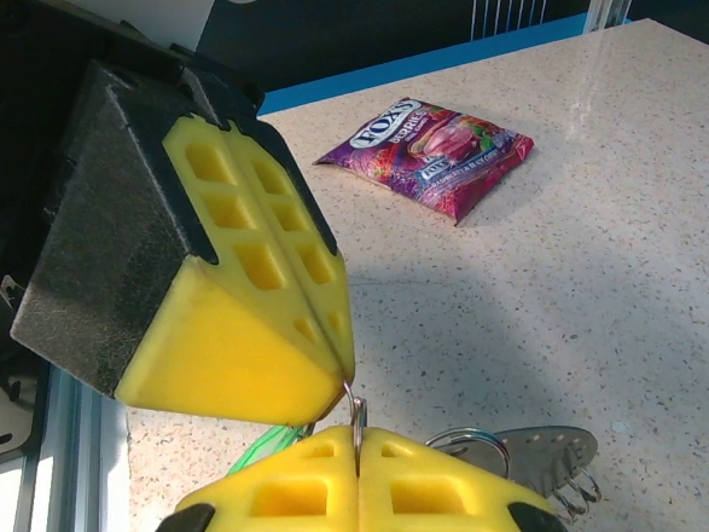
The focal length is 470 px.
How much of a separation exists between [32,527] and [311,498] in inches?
11.16

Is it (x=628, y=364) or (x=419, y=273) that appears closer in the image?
(x=628, y=364)

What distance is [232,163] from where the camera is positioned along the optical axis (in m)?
0.10

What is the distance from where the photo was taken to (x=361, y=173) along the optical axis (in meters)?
0.44

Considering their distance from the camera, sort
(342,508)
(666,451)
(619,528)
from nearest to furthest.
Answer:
(342,508) < (619,528) < (666,451)

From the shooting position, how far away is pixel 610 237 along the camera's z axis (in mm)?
376

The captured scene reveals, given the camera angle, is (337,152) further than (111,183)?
Yes

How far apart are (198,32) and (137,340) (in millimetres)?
89

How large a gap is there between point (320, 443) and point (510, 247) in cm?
32.6

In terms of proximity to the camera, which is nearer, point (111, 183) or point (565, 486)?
point (111, 183)

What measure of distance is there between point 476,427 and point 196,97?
9.64 inches

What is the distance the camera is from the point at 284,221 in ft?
0.36

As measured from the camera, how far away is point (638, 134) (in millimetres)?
467

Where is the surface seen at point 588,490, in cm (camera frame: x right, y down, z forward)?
(12.6, 12.1, 25.0)

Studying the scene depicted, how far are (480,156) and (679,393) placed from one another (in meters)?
0.23

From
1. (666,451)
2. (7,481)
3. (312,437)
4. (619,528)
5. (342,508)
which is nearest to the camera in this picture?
(342,508)

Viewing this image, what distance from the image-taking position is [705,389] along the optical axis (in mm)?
283

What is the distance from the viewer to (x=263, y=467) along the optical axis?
73 millimetres

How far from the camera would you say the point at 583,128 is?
482mm

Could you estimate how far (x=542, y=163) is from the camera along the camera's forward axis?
1.471 feet

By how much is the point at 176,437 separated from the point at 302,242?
239mm

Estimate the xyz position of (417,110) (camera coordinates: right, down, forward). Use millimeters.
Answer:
(62, -154, 471)

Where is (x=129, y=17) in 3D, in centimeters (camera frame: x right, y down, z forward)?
(-5.3, -5.8, 11.1)
